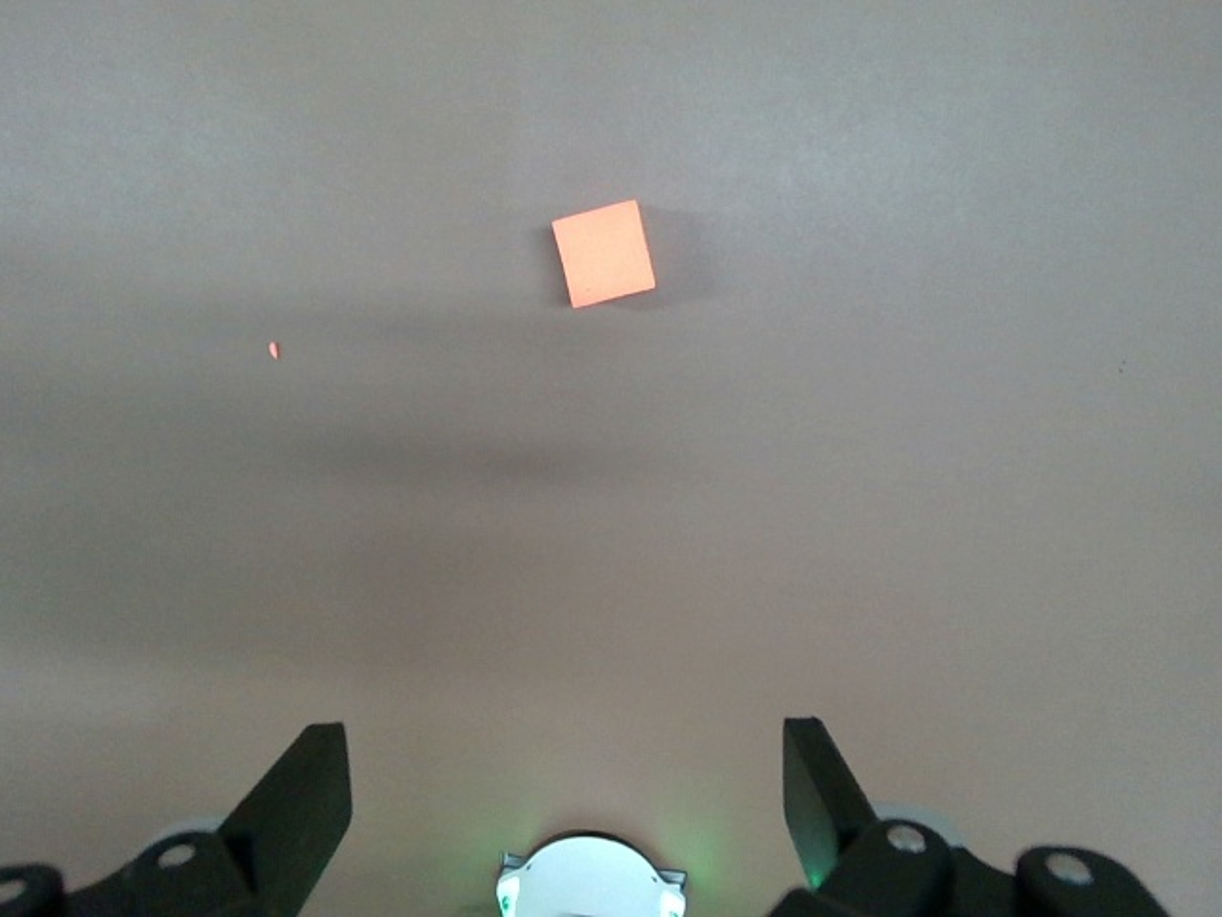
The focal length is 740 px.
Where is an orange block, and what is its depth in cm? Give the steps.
Position in the image: (604, 253)
Edges: (594, 211), (615, 296)
Size in the image = sqrt((615 - 594)^2 + (296 - 211)^2) = 88 px
Physical size: about 5.9 cm
Depth = focal length * physical size / size in the image = 740 * 5.9 / 88 = 49.6 cm
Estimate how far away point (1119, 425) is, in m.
0.57
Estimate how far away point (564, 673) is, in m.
0.68
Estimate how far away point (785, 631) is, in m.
0.65
